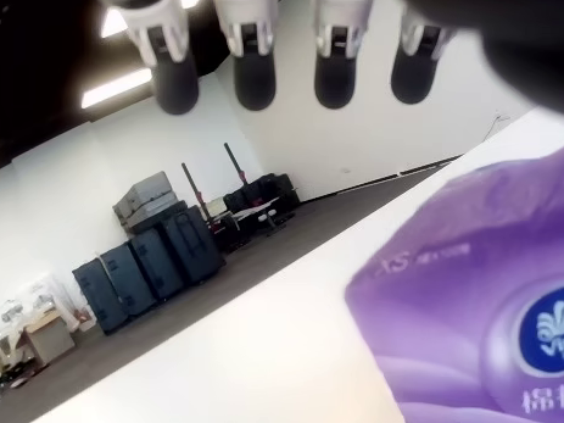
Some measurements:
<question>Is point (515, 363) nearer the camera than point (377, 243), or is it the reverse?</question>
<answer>Point (515, 363).</answer>
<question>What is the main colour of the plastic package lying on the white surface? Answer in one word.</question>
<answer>Purple</answer>
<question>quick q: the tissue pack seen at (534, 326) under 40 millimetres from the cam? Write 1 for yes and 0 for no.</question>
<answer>0</answer>
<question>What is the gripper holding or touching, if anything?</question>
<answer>The gripper's fingers aren't holding or touching anything.</answer>
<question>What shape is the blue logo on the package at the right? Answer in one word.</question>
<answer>Round</answer>
